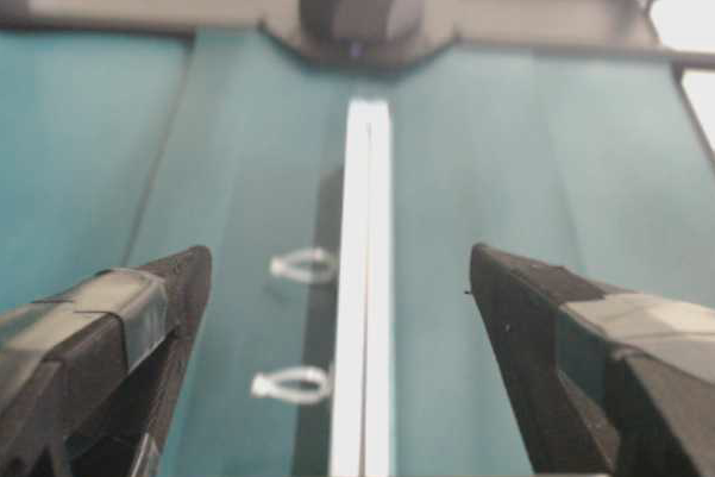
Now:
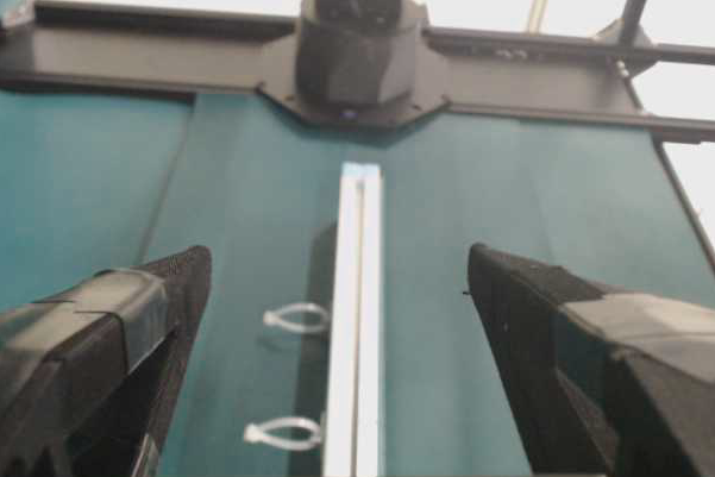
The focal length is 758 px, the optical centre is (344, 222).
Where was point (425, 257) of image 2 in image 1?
[435, 201]
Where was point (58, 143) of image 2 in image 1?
[56, 86]
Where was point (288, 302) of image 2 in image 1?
[295, 247]
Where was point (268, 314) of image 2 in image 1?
[275, 261]
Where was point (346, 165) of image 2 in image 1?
[353, 106]
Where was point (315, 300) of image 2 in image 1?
[323, 245]
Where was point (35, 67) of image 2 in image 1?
[29, 8]
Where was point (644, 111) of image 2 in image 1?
[662, 45]
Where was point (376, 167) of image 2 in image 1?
[384, 106]
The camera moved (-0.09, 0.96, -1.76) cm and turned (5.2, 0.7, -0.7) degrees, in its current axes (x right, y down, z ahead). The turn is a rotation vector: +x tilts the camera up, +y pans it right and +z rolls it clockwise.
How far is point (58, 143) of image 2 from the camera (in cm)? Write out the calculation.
Same point in image 1: (56, 86)
Lens distortion: small
Corrected for the turn = (56, 86) rotated by (-5.2, -0.7, 0.7) degrees = (50, 152)
Disparity in y = 152 - 143 = 9 px, too small to triangulate
Depth by eye ~ 71.1 cm
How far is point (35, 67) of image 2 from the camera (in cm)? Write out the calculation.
Same point in image 1: (29, 8)
Lens distortion: small
Corrected for the turn = (29, 8) rotated by (-5.2, -0.7, 0.7) degrees = (27, 76)
Disparity in y = 76 - 67 = 9 px, too small to triangulate
Depth by eye ~ 79.3 cm
